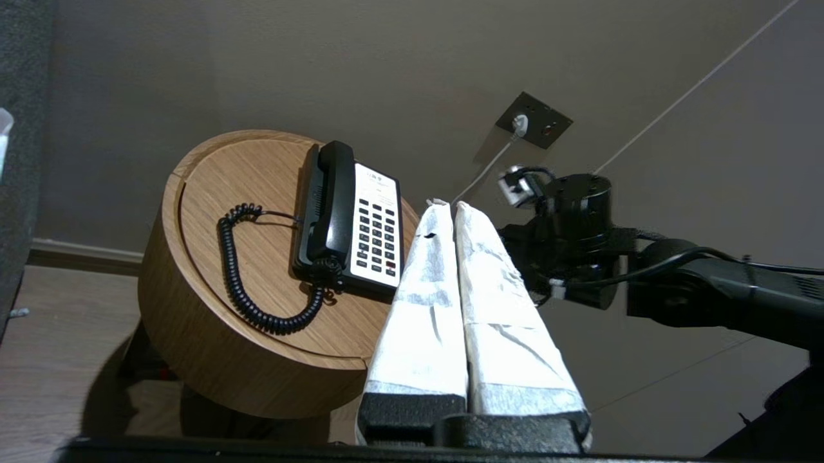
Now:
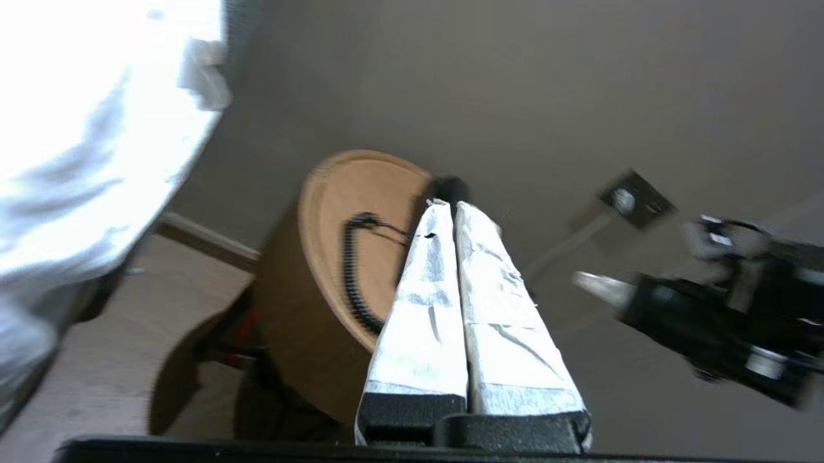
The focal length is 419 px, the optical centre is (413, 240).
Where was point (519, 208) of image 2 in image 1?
[421, 153]
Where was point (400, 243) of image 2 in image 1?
[291, 227]
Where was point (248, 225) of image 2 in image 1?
[140, 232]
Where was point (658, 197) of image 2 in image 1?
[555, 114]
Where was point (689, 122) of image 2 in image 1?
[565, 34]
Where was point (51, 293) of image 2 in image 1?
out of view
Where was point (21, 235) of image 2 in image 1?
out of view
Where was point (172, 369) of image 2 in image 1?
[98, 402]
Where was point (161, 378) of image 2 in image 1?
[88, 415]
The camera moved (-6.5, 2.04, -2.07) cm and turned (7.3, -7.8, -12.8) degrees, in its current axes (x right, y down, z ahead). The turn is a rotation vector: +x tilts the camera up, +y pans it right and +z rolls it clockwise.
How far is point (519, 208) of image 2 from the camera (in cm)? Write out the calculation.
Same point in image 1: (421, 153)
Lens distortion: small
Corrected for the turn = (421, 153) rotated by (-7.3, 7.8, 12.8) degrees = (491, 217)
Parallax in x = 491 - 519 = -28 px
Pixels from centre = 491 - 413 = 78 px
Depth = (focal length · move right - pixels from centre · move ahead) / parallax = (419 · (-6.5) - 78 · (-2.07)) / (-28) = (-2723.5 - (-161.46)) / (-28) = -2562.04 / (-28) = 91.5 cm
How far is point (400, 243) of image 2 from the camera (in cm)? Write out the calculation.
Same point in image 1: (291, 227)
Lens distortion: small
Corrected for the turn = (291, 227) rotated by (-7.3, 7.8, 12.8) degrees = (350, 260)
Parallax in x = 350 - 400 = -50 px
Pixels from centre = 350 - 413 = -63 px
Depth = (focal length · move right - pixels from centre · move ahead) / parallax = (419 · (-6.5) - (-63) · (-2.07)) / (-50) = (-2723.5 - 130.41) / (-50) = -2853.91 / (-50) = 57.1 cm
